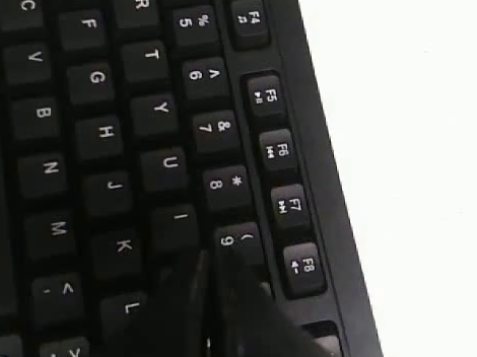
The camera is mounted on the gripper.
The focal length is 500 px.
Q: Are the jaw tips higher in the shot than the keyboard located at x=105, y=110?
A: No.
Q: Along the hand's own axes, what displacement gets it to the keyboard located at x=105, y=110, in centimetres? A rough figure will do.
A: The move that takes the tool tip to the keyboard, in its own frame, is 3 cm left, 3 cm up and 6 cm forward.
